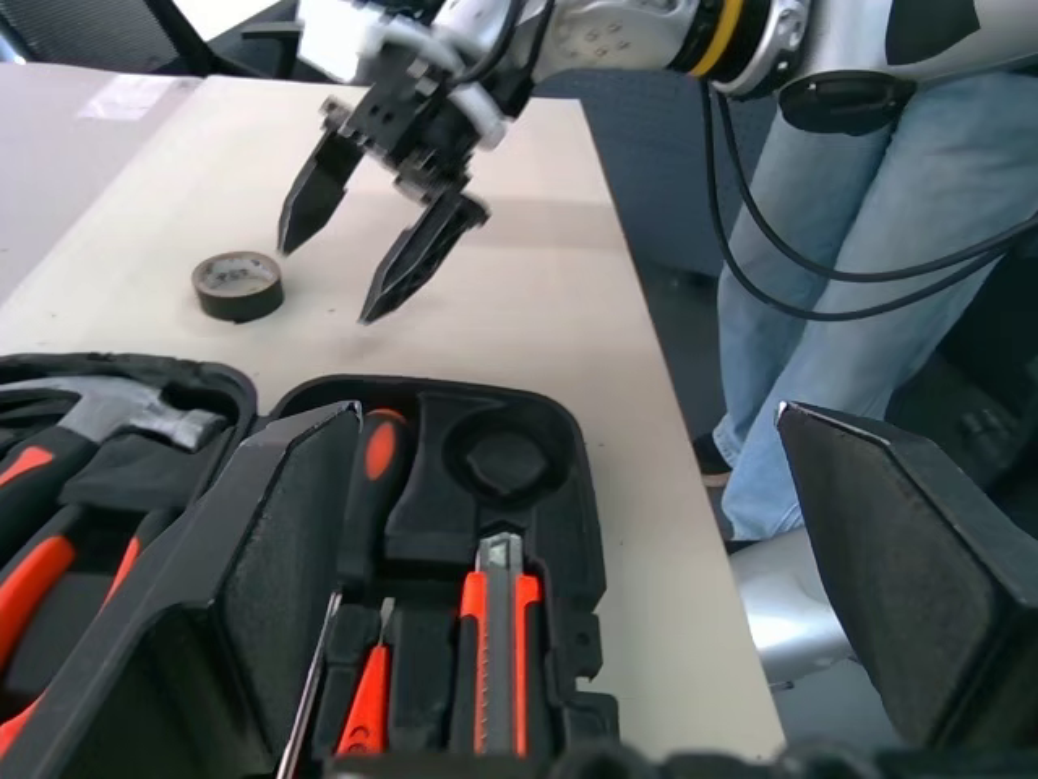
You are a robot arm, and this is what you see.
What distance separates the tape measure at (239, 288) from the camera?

0.377 metres.

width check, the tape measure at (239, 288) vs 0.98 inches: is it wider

Yes.

